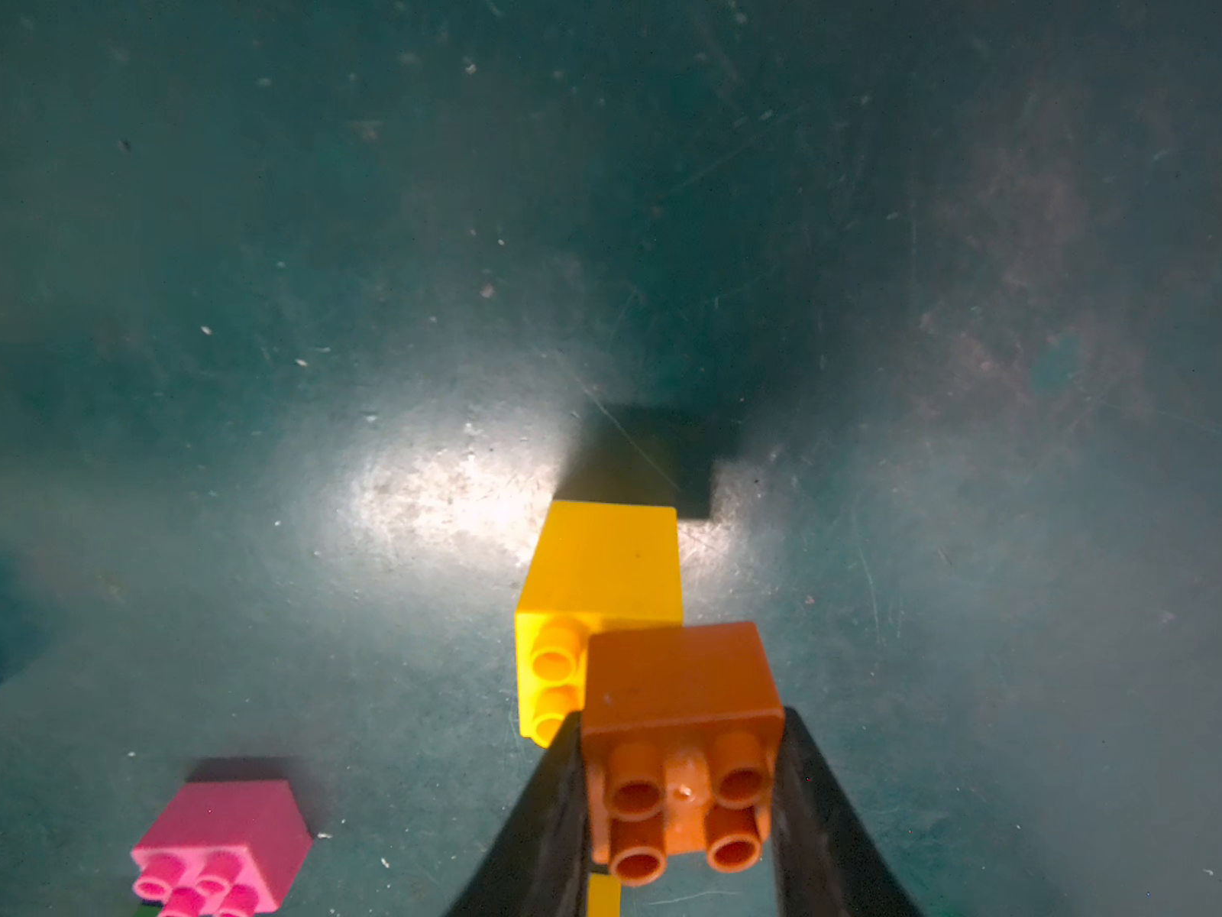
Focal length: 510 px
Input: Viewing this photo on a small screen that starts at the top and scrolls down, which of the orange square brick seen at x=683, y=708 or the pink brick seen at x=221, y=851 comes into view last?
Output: The pink brick
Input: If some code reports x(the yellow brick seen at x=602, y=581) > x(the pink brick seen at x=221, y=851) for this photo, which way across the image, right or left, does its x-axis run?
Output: Right
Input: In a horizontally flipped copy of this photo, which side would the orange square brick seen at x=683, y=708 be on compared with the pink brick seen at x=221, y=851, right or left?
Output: Left
